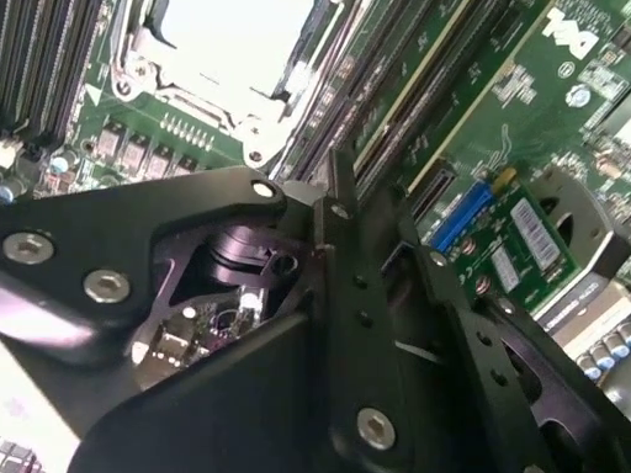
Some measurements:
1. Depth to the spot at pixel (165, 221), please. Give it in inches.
3.5 inches.
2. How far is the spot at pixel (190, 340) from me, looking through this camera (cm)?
24.3 centimetres.
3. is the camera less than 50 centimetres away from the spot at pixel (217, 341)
Yes.
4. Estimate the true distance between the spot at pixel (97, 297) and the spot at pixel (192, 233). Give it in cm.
2.8 centimetres.
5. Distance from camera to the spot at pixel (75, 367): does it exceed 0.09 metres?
No.
